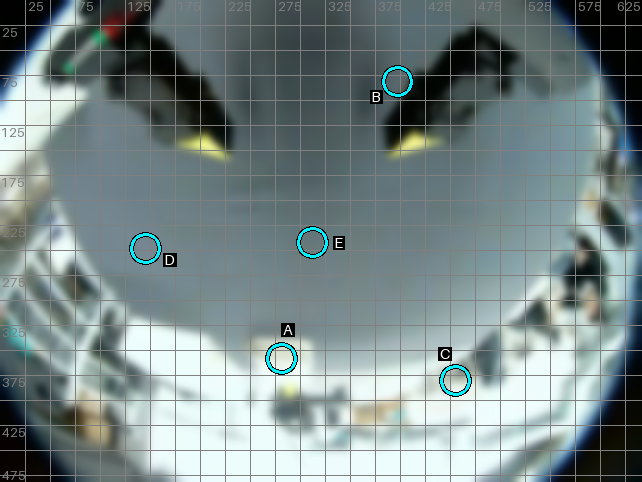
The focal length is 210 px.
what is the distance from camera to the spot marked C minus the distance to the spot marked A 124.7 cm
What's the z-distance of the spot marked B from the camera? 14.5 cm
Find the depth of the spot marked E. 26.0 cm
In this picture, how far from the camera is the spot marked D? 28.0 cm
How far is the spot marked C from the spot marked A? 269.4 cm
